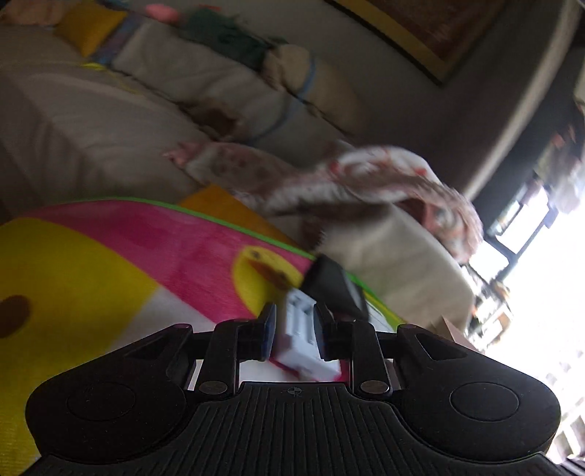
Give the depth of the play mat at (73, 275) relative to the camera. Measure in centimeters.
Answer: 11.2 cm
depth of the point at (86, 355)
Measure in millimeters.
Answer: 86 mm
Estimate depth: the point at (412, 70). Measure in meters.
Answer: 0.957 m
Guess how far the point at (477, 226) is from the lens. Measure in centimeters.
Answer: 44.2 cm
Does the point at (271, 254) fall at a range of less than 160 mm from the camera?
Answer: no
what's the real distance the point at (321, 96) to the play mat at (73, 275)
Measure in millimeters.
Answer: 930 mm
